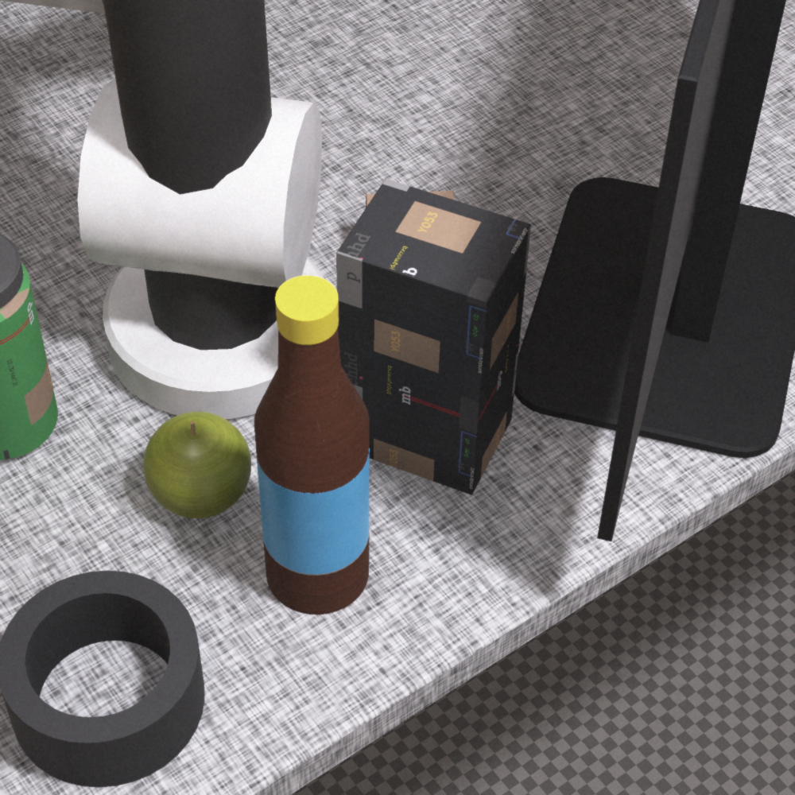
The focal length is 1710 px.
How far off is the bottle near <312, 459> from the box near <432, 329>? 4.5 inches
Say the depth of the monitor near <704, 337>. 43.4 inches
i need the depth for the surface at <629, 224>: 46.2 inches
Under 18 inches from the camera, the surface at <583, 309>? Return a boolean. False
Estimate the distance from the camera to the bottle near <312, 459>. 34.3 inches
